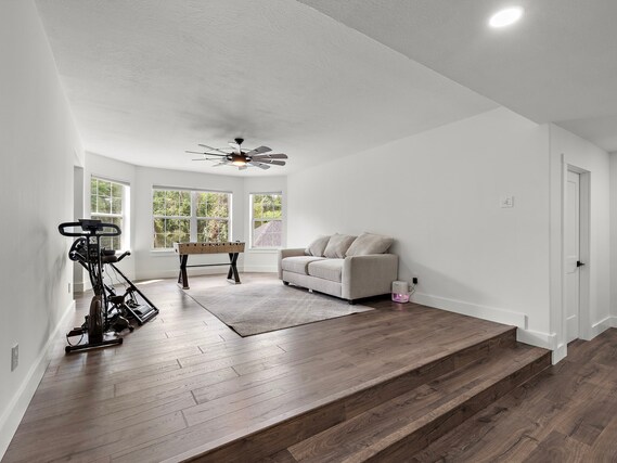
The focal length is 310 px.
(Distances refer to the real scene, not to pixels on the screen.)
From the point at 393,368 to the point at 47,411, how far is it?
2.07 metres

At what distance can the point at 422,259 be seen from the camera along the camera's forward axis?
405 cm

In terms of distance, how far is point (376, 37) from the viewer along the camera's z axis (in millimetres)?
1646

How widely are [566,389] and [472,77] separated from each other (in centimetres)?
251

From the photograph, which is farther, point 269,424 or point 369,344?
point 369,344

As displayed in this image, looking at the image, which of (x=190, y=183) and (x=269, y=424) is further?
(x=190, y=183)

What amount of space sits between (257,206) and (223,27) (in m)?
5.75

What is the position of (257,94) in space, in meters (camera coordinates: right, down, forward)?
(-0.49, -1.33, 3.05)

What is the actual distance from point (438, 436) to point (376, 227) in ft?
10.5

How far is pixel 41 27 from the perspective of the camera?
82.8 inches

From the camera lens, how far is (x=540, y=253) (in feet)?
9.38

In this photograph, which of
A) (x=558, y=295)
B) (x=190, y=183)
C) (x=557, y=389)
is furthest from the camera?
(x=190, y=183)

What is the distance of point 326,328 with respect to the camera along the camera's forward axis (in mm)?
3141

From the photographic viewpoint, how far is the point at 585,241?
340 cm

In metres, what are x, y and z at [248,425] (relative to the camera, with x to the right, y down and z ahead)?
(-0.30, 0.98, 1.58)

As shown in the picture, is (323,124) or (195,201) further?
(195,201)

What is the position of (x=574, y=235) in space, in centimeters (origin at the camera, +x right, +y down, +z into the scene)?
(298, 5, 336)

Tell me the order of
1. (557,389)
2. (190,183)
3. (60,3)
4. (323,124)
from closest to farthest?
(60,3) < (557,389) < (323,124) < (190,183)

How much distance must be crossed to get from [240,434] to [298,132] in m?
3.58

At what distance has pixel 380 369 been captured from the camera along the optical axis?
218cm

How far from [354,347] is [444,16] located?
91.6 inches

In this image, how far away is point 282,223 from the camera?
7.55m

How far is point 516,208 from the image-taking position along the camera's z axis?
3054mm
